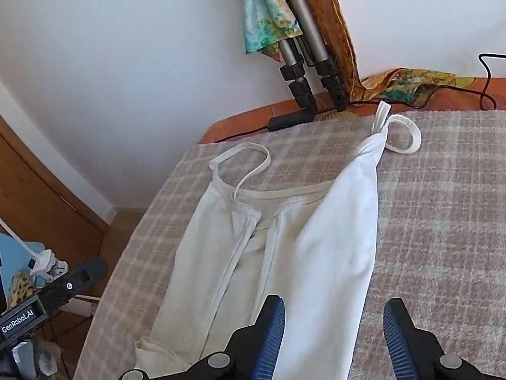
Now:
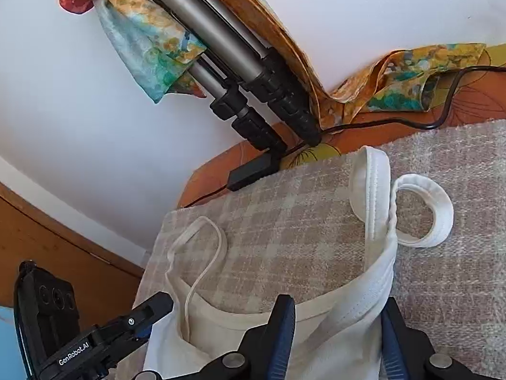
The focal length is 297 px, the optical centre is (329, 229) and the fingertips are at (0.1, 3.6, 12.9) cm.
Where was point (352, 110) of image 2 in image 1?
[370, 95]
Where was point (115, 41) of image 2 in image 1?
[246, 4]
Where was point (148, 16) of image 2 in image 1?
[278, 0]
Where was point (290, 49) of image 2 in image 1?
[346, 50]
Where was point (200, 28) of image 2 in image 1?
[303, 19]
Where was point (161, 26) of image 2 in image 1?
[284, 9]
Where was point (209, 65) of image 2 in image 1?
[293, 43]
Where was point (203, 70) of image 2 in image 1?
[287, 45]
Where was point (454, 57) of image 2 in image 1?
[435, 78]
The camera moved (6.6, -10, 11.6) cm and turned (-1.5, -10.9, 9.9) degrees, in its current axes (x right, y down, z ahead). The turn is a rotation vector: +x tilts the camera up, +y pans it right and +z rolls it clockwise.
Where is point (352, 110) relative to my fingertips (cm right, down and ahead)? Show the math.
In image 1: (370, 95)
Lens distortion: significant, but it mostly cancels in the depth
Corrected for the turn = (370, 95) rotated by (1.5, 10.9, -9.9) degrees = (404, 70)
Disparity in x = 404 − 352 = 52 px
Pixels from centre = 404 − 329 = 75 px
Depth = (focal length × move right − pixels from centre × move ahead) / disparity = (297 × 6.6 − 75 × 11.6) / 52 = (1960.2 − 870) / 52 = 1090.2 / 52 = 21.0 cm
Right of the camera ≈ 1.7 cm
Down from the camera ≈ -9.0 cm
From the fingertips = (right, down, depth) − fingertips = (1.7, -9.0, 21.0) − (0.1, 3.6, 12.9) = (1.6, -12.6, 8.1) cm
If I closed now, would that point be between the fingertips? no
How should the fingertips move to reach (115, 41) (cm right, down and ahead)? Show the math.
In image 1: (246, 4)
Lens distortion: too large to triangulate
Estimated depth ≈ 13.5 cm
Right of the camera ≈ -15.2 cm
Down from the camera ≈ -13.3 cm
From the fingertips = (right, down, depth) − fingertips = (-15.2, -13.3, 13.5) − (0.1, 3.6, 12.9) = (-15.3, -16.9, 0.6) cm
If I closed now, would that point be between the fingertips? no
